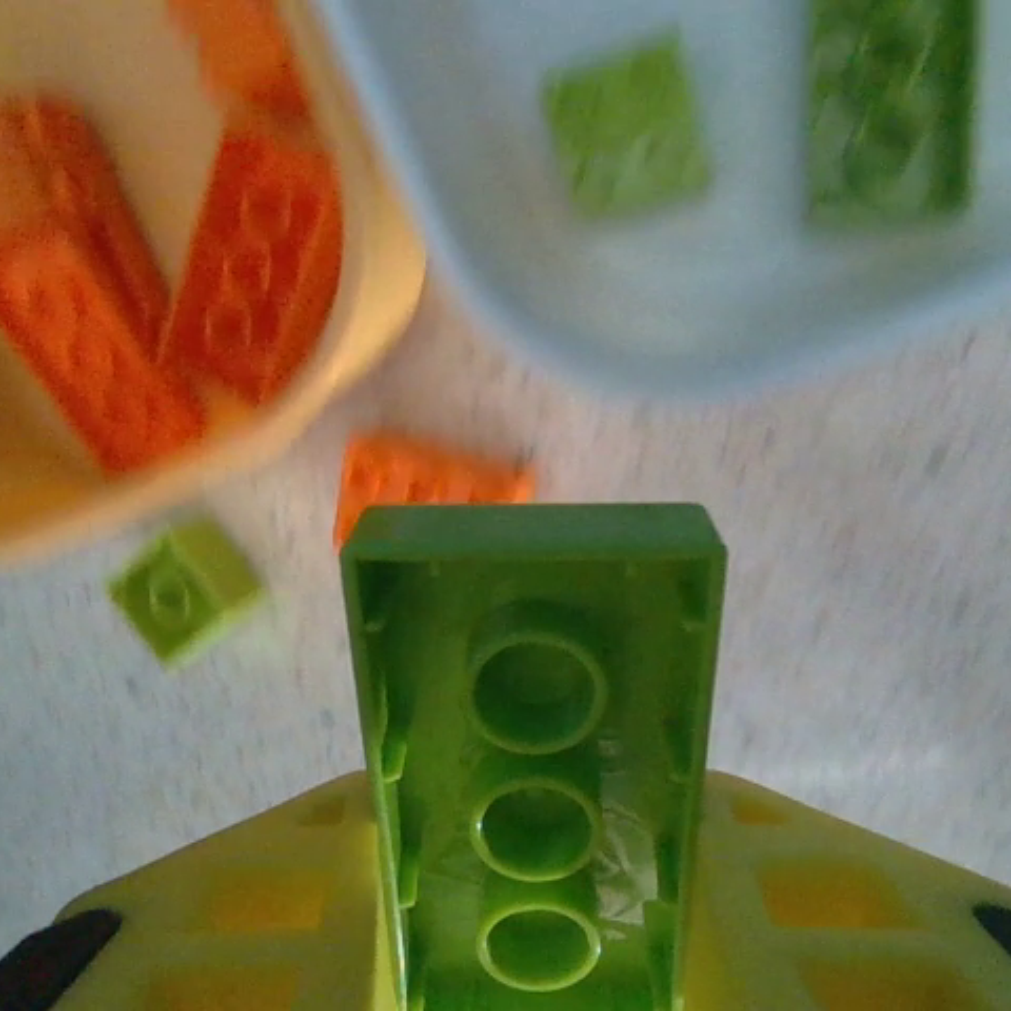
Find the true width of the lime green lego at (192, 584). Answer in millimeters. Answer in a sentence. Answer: Edge to edge, the lime green lego at (192, 584) spans 37 mm.
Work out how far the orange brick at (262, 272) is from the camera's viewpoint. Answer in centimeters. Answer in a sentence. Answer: The orange brick at (262, 272) lies at roughly 20.4 cm from the camera.
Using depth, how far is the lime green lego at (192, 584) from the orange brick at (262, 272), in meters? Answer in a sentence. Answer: The direct distance between the lime green lego at (192, 584) and the orange brick at (262, 272) works out to 0.091 m.
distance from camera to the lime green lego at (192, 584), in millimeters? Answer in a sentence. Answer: The lime green lego at (192, 584) lies at roughly 236 mm from the camera.
